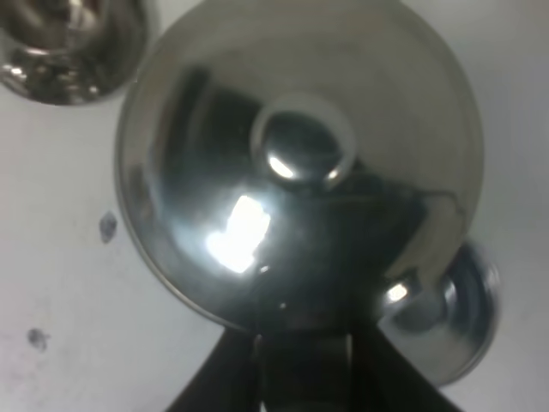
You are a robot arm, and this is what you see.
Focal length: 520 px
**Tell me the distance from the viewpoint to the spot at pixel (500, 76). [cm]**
33.0 cm

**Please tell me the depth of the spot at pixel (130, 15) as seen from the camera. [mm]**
303 mm

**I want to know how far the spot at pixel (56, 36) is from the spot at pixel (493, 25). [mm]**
258 mm

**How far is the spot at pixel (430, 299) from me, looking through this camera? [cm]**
30.9 cm

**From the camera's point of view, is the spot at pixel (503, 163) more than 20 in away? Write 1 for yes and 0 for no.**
0

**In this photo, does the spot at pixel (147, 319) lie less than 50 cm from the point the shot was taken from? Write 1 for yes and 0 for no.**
1

